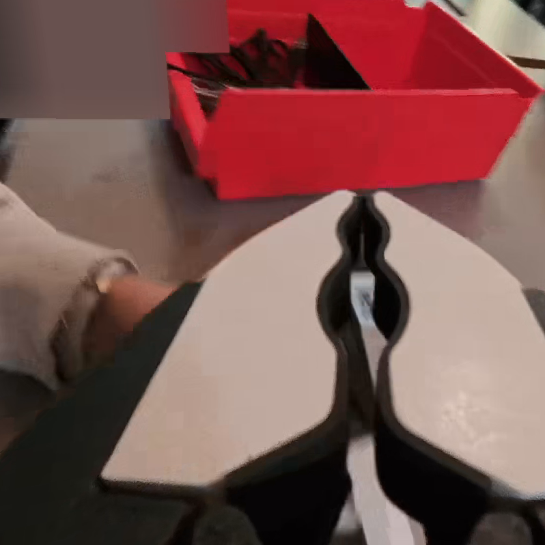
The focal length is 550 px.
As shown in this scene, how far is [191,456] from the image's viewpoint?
0.07m

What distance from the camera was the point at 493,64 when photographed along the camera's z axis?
0.48 metres

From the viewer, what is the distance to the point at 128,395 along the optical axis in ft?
0.27

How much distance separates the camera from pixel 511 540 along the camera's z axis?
0.06m

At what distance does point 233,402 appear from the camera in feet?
0.26

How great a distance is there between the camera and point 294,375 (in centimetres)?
8.1

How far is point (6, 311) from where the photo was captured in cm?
27.0

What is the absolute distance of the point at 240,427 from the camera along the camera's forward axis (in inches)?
2.96
